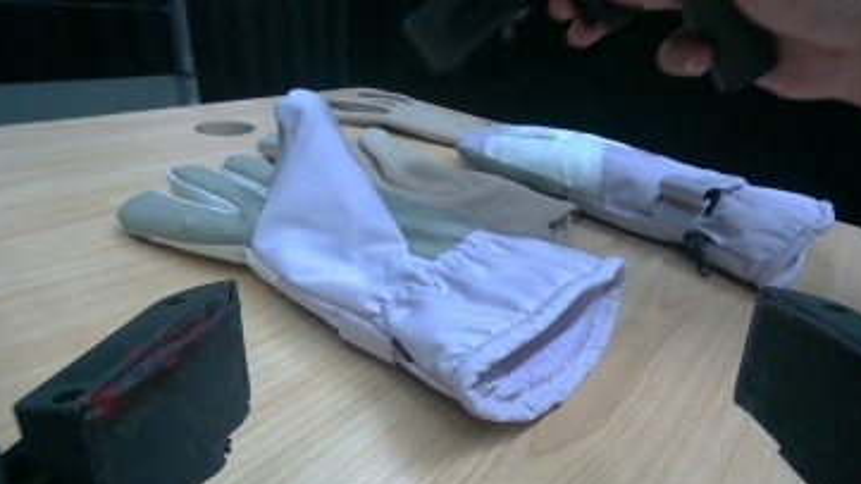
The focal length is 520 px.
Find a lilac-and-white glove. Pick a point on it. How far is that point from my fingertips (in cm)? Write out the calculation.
Where the fingertips would meet: at (487, 320), depth ≈ 11.4 cm
Lilac-and-white glove: at (747, 227), depth ≈ 28.5 cm
Forward = object depth - fingertip depth = 28.5 - 11.4 = 17.1 cm
Right of the fingertips ≈ 15.9 cm
Down from the fingertips ≈ -4.0 cm
Straight-line distance = √(forward² + right² + down²) = √(17.1² + 15.9² + (-4.0)²) = 23.7 cm
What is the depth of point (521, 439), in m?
0.176
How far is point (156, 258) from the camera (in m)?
0.254
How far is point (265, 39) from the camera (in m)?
0.891
